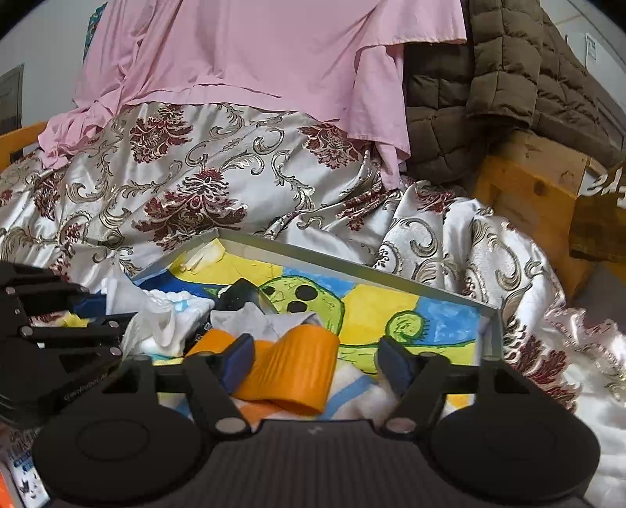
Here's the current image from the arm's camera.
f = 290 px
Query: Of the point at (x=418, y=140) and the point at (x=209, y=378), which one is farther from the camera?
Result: That's the point at (x=418, y=140).
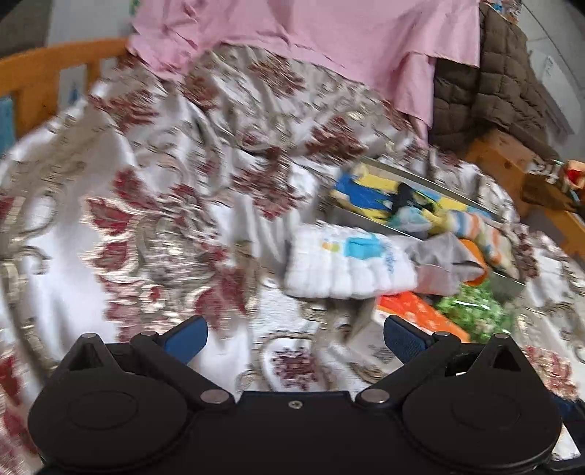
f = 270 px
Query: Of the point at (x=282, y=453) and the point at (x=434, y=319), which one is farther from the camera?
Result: That's the point at (x=434, y=319).
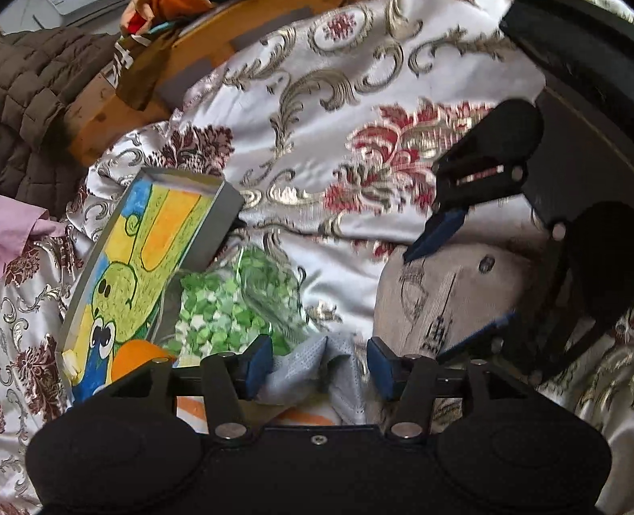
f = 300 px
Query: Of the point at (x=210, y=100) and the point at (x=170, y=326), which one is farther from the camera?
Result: That's the point at (x=210, y=100).
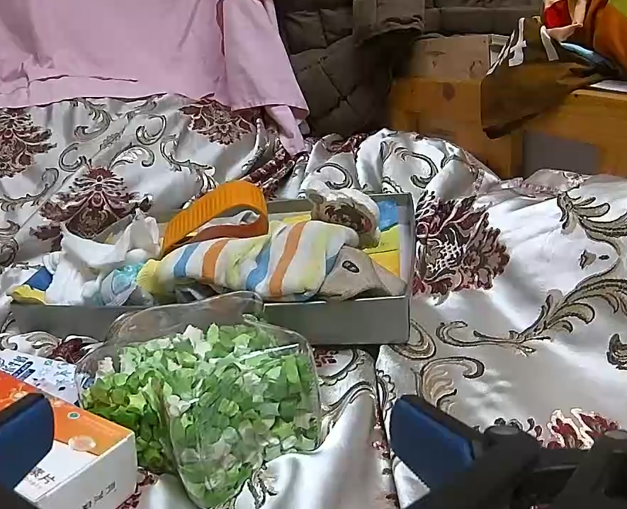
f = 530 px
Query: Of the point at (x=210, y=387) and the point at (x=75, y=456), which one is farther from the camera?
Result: That's the point at (x=210, y=387).
